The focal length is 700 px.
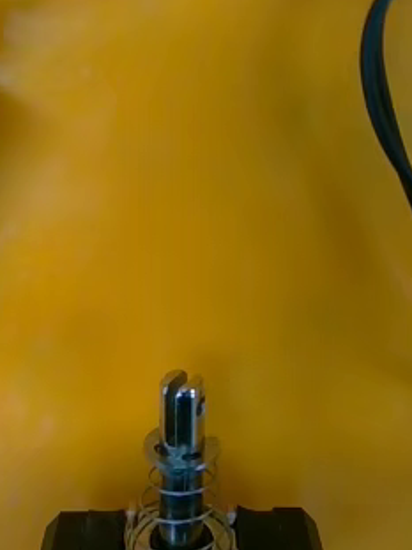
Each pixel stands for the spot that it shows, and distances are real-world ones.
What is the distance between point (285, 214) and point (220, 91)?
0.73 inches

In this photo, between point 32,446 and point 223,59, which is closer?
point 223,59

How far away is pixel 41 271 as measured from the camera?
0.304 ft

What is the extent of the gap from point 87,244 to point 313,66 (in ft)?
0.121

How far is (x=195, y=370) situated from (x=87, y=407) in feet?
0.054

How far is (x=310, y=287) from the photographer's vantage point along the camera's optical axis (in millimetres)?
96

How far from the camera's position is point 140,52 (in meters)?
0.081

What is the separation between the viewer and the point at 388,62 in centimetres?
8.3

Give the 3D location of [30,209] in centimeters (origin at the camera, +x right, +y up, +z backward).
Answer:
(-2.3, 0.9, -8.9)

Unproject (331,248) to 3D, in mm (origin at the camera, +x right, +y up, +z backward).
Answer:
(17, 4, -93)

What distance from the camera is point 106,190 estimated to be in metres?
0.088

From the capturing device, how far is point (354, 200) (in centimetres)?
9.1

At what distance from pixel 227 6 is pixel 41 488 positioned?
0.246 ft

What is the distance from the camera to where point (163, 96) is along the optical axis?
84mm

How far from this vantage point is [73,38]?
0.080 meters

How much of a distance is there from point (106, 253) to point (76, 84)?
2.3 cm

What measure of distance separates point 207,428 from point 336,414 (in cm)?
1.9

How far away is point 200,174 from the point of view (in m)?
0.088

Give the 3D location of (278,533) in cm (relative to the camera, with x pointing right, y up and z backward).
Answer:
(1.0, -3.4, -9.7)

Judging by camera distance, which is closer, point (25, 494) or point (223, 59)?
point (223, 59)
